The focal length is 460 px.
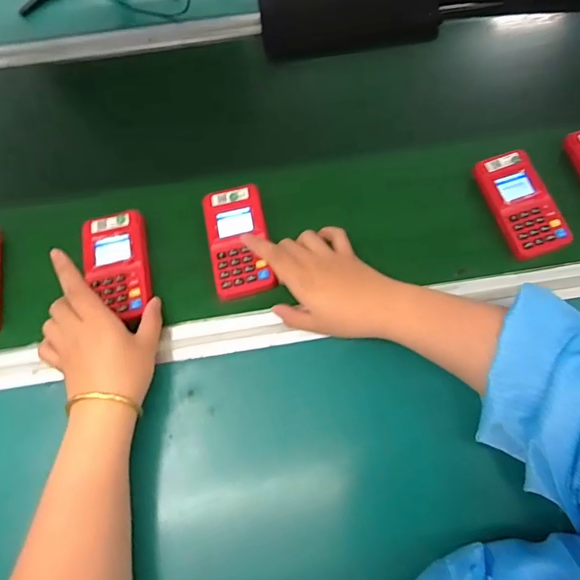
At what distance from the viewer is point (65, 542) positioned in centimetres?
39.3

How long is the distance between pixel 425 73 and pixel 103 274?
507 millimetres

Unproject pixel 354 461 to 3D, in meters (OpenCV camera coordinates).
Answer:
(0.064, 0.164, 0.461)

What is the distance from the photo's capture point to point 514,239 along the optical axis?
46.4cm

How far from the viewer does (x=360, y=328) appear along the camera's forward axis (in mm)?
434

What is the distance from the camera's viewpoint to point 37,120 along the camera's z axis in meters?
0.688

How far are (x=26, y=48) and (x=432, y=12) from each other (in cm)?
57.5

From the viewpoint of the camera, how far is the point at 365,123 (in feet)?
2.332

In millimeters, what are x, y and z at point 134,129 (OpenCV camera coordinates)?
(-243, -257, 744)

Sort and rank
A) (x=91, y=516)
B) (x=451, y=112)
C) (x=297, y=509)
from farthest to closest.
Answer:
1. (x=451, y=112)
2. (x=297, y=509)
3. (x=91, y=516)

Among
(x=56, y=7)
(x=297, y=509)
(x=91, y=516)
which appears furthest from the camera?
(x=56, y=7)

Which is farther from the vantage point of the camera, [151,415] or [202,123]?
[202,123]

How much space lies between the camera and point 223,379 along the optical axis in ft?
1.560

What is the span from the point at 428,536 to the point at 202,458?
0.217 m

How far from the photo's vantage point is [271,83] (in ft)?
2.432

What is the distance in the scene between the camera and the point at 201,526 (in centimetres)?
44.9

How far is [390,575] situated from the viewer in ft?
1.418

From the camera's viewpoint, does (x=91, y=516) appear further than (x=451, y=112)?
No

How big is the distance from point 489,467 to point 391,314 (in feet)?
0.509

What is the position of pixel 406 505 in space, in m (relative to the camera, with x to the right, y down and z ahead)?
(0.109, 0.196, 0.438)

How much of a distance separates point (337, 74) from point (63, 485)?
632mm

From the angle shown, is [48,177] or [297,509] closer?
[297,509]

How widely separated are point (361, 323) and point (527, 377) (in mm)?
148
